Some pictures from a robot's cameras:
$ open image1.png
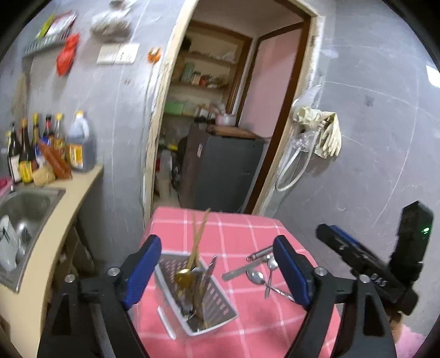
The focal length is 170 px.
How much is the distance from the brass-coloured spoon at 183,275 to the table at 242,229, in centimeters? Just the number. 31.0
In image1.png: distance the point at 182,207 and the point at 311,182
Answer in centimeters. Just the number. 124.3
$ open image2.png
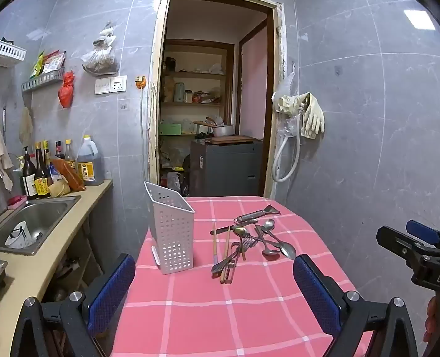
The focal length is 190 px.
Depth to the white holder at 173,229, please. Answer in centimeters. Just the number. 32.1
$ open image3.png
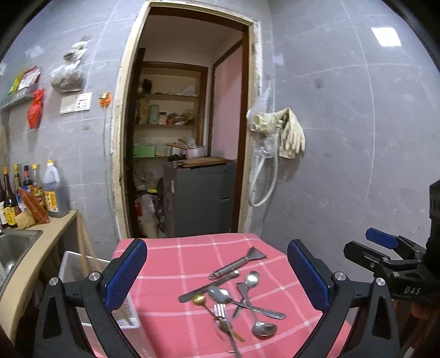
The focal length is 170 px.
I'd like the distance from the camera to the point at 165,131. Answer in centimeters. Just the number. 188.6
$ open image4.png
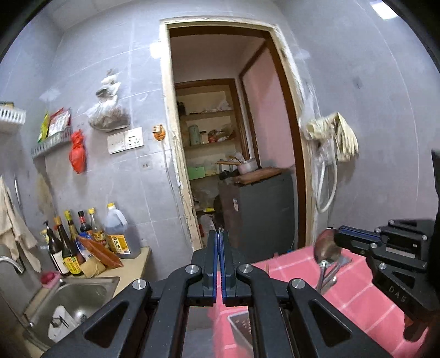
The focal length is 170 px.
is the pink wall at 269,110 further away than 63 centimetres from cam yes
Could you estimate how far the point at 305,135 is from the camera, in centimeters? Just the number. 78.3
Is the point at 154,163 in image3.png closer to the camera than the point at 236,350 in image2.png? no
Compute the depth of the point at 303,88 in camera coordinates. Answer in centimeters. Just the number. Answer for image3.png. 65.1
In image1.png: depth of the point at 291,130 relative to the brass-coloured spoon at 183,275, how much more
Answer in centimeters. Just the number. 60.6
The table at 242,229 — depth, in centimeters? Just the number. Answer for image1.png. 50.9
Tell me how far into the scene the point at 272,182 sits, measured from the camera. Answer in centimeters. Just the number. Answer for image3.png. 89.2
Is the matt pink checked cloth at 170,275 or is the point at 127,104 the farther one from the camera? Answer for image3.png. point at 127,104
